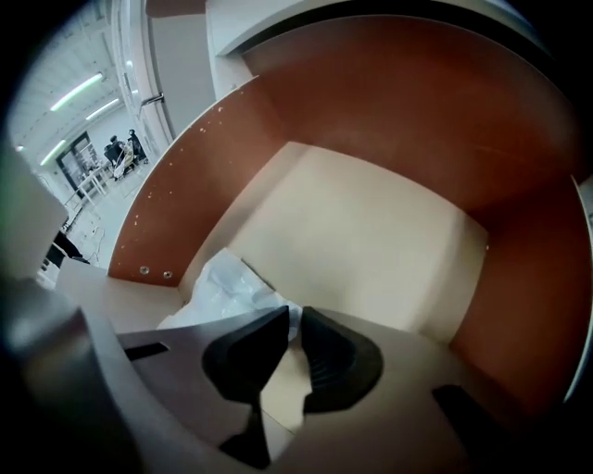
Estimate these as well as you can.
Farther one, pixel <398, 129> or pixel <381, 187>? pixel <381, 187>
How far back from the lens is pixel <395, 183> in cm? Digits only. 11.6
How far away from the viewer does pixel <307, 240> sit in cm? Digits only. 12.5
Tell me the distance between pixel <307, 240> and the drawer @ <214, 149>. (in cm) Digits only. 13.3
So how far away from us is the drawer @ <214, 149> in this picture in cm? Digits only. 11.8
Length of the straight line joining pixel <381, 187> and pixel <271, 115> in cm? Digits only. 15.1
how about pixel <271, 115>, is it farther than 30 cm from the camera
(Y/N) N
